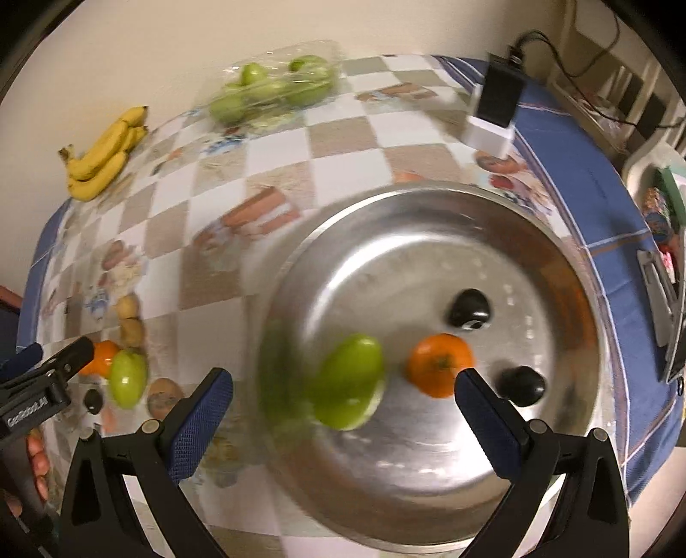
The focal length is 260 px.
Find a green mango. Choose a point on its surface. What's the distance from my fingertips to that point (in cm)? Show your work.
Where the fingertips would meet: pixel (344, 367), depth: about 12.9 cm
Green mango: pixel (350, 382), depth: about 13.3 cm
Ahead = object depth - fingertip depth = 13.3 - 12.9 = 0.4 cm
Right of the fingertips: about 0.3 cm
Down from the fingertips: about 0.9 cm
Total distance = sqrt(ahead^2 + right^2 + down^2) = sqrt(0.4^2 + 0.3^2 + 0.9^2) = 1.0 cm
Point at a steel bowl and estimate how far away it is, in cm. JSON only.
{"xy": [429, 223], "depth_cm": 17.6}
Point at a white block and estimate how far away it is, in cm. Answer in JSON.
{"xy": [488, 136], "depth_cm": 18.8}
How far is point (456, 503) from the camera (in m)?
0.119
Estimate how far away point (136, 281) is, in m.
0.212
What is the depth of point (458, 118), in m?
0.227
